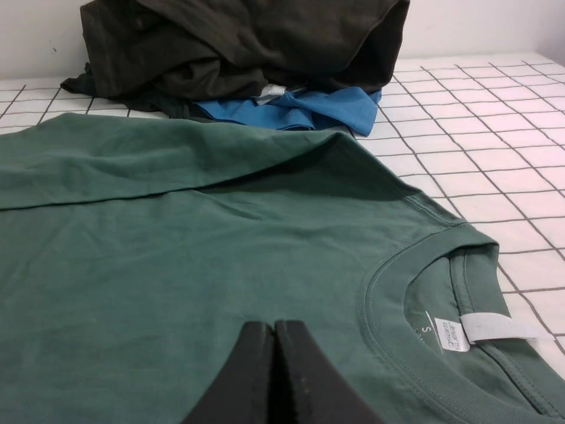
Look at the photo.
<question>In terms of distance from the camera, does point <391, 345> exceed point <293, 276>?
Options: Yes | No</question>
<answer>No</answer>
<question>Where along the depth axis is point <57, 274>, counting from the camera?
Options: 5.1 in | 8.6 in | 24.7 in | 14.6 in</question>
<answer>14.6 in</answer>
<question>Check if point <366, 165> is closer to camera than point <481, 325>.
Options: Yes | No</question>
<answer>No</answer>
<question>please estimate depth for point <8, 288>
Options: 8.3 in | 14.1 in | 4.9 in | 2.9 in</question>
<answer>14.1 in</answer>
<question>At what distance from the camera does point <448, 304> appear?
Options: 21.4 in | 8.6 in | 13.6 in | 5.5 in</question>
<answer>13.6 in</answer>
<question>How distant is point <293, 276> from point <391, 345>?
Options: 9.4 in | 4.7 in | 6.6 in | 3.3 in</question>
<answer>3.3 in</answer>
